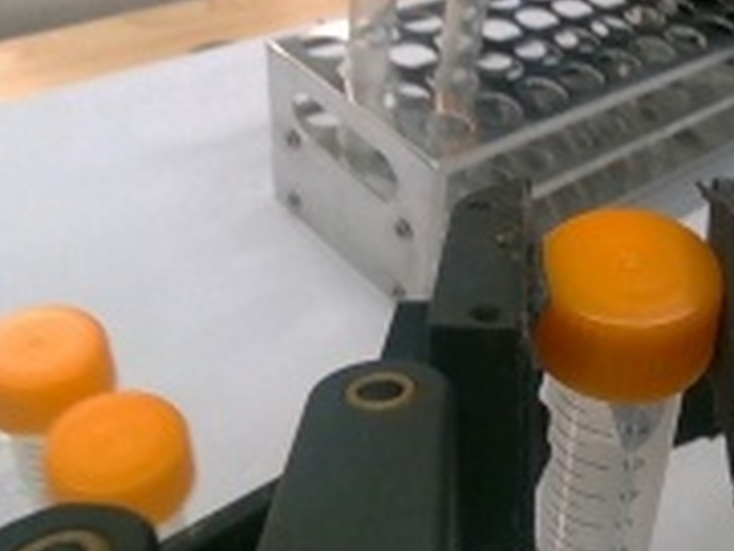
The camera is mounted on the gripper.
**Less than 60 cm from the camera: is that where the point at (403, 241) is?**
yes

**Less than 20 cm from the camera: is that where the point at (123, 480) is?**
yes

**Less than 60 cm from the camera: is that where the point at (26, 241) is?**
yes

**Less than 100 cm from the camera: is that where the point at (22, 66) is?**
yes

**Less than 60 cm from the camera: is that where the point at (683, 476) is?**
yes

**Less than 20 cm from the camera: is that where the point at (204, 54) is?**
no

